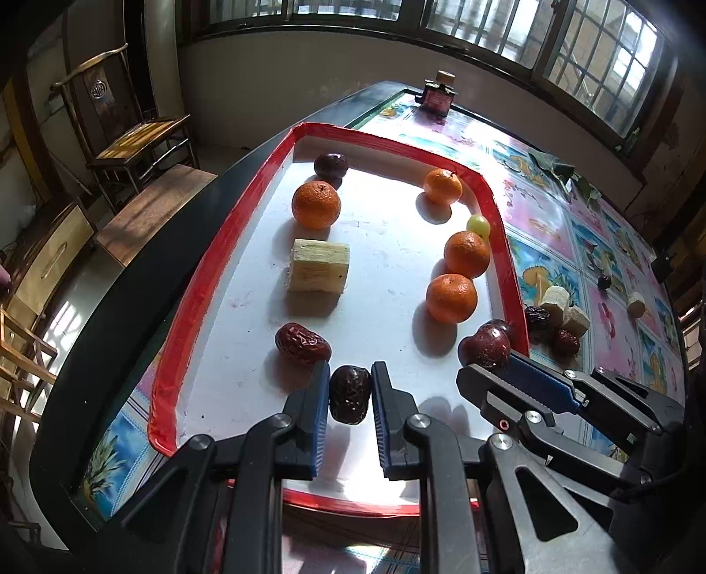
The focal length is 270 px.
Is the spot at x=487, y=134 nearer the camera than the spot at x=339, y=145 is?
1. Yes 2. No
=> 2
Could you estimate how far the spot at x=379, y=496 is from the camera?
1. 82 mm 2. 38 mm 3. 120 mm 4. 56 mm
=> 3
If I'm looking through this camera, how far away is the spot at x=560, y=177?
1. 770 mm 2. 362 mm 3. 1636 mm 4. 171 mm
=> 2
What is the Euclidean distance between the spot at x=560, y=177 and the spot at x=291, y=503?
1. 302 mm 2. 595 mm
=> 2
How distant is the spot at x=487, y=134 from the spot at x=339, y=145?
1. 355 mm 2. 3397 mm 3. 754 mm 4. 1600 mm
=> 1
depth check: the spot at x=499, y=175 vs the spot at x=291, y=503, which is farther
1. the spot at x=291, y=503 2. the spot at x=499, y=175
=> 2
